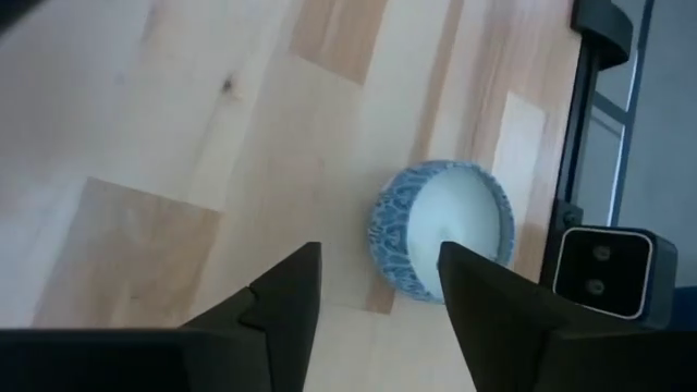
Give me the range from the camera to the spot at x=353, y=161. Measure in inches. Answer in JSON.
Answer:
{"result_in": 6.5}
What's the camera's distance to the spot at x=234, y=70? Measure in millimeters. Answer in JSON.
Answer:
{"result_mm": 144}
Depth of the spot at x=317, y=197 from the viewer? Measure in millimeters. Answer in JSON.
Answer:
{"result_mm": 157}
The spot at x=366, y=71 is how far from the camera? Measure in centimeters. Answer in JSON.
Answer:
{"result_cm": 17.0}
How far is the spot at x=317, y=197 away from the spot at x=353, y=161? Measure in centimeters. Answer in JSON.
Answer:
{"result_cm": 2.5}
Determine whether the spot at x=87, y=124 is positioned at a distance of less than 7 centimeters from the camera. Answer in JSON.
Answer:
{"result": false}
